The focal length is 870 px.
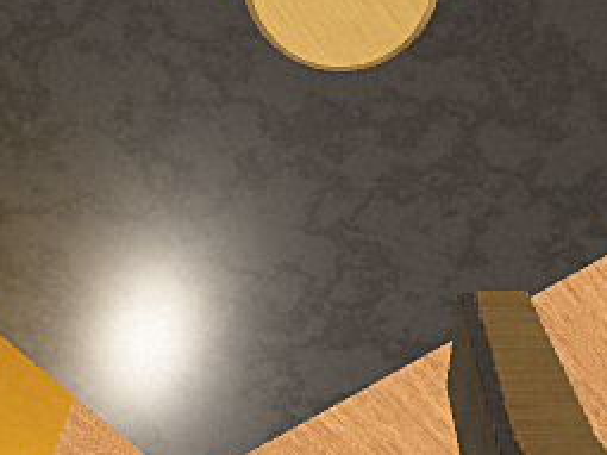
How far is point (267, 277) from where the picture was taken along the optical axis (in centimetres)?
49.4

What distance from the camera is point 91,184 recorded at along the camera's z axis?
0.46m

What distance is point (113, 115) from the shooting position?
0.44 metres

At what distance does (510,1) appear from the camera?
0.40m

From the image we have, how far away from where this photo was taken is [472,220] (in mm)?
466
